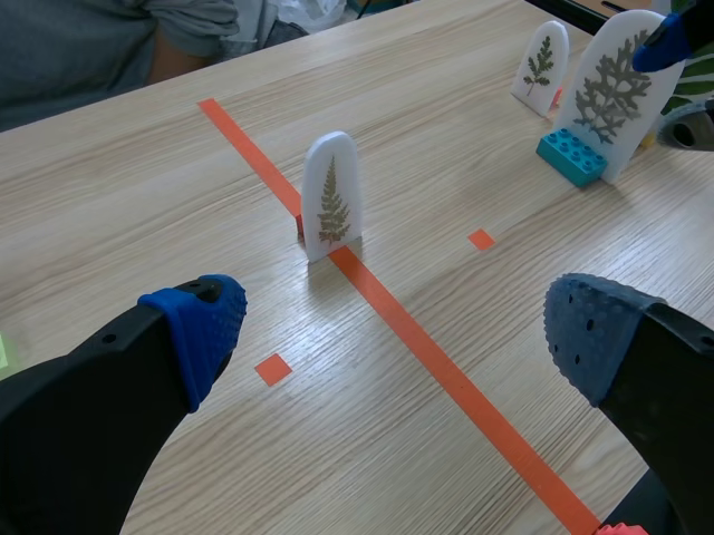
will need to grip the cyan brick at (572, 154), how wide is it
Answer in centimetres. ~4.1 cm
Please tell me how long the small leaf card at (543, 66) is. Answer in centimetres. ~9.5 cm
The cyan brick at (572, 154) length (centimetres)? ~7.0 cm
Find the distance between the tall branching-leaf card at (613, 91) and the cyan brick at (572, 154). Answer in centimetres. ~6.4 cm
What depth would a depth sensor at the camera report for the small leaf card at (543, 66) (centimetres)? ~48.5 cm
